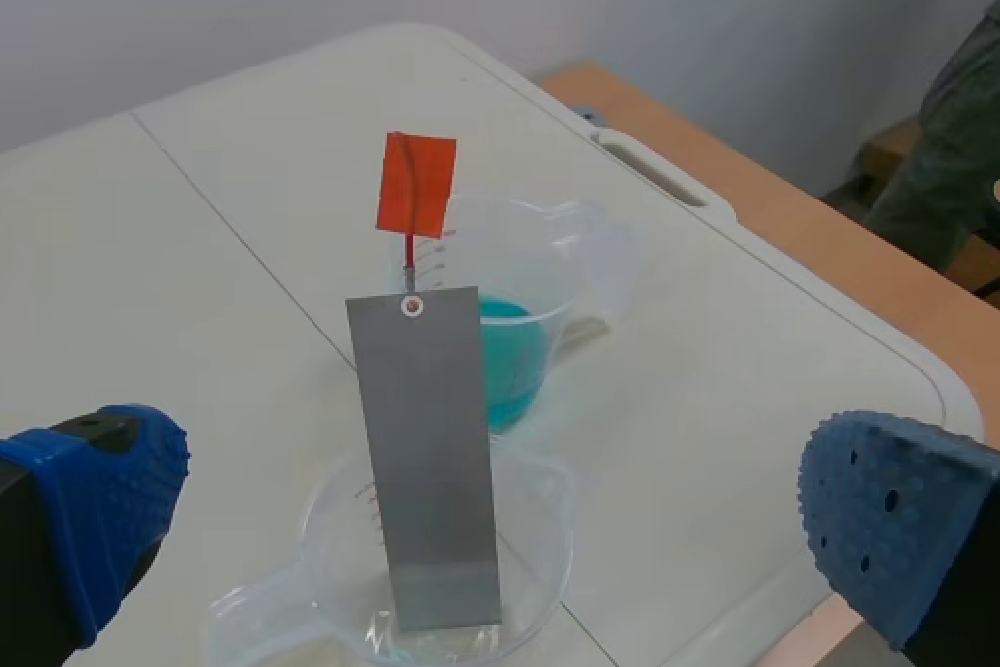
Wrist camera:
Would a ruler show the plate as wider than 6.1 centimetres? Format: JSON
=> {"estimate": false}
